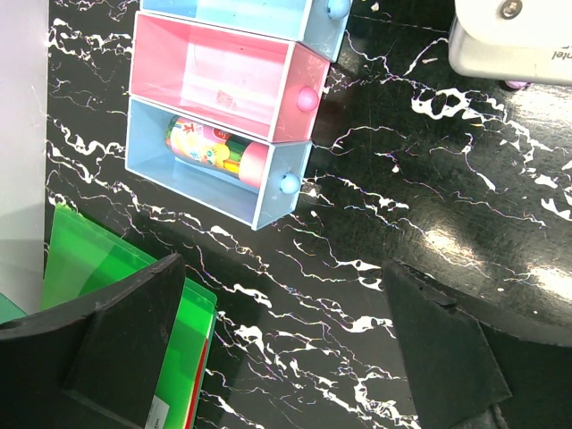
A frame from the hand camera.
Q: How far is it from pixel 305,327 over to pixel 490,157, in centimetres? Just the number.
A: 24.4
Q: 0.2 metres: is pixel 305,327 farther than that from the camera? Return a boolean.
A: true
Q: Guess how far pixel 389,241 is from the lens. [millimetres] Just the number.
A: 322
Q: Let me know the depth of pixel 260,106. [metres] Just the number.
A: 0.350
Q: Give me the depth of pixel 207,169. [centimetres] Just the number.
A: 39.7
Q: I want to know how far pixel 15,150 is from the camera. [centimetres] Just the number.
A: 49.3
